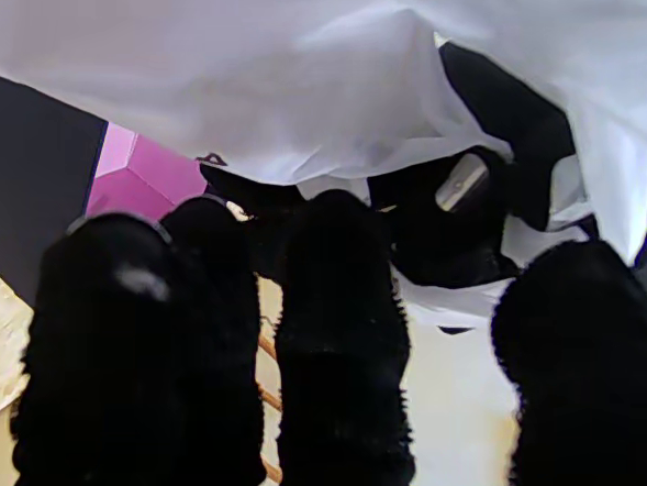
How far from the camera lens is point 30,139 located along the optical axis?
0.215 m

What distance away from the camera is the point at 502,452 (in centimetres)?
59.8

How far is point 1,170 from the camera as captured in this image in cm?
23.2

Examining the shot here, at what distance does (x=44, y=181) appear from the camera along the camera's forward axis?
0.220 metres

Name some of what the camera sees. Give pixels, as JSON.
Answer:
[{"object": "bag", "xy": [253, 19]}]

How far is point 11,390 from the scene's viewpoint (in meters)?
0.436

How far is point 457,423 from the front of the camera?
60.8cm

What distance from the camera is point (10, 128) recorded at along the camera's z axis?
22.0 cm

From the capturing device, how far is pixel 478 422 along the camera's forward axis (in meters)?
0.613
